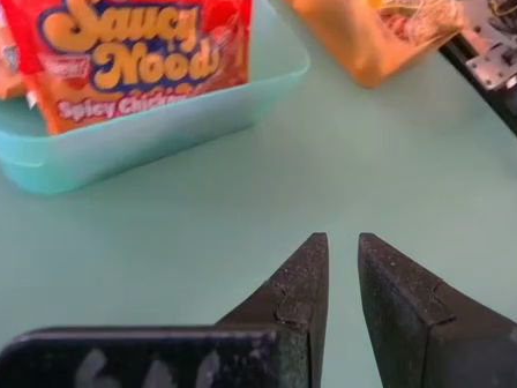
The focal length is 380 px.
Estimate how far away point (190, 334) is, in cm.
3.5
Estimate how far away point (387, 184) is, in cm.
34.5
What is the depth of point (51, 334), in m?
0.035
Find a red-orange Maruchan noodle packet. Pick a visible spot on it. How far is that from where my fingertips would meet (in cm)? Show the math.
Where the fingertips would meet: at (344, 249), depth ≈ 11.0 cm
Red-orange Maruchan noodle packet: at (130, 39), depth ≈ 18.5 cm
Ahead = object depth - fingertip depth = 18.5 - 11.0 = 7.5 cm
Right of the fingertips ≈ -9.9 cm
Down from the fingertips ≈ -9.1 cm
Distance = sqrt(ahead^2 + right^2 + down^2) = sqrt(7.5^2 + (-9.9)^2 + (-9.1)^2) = 15.4 cm
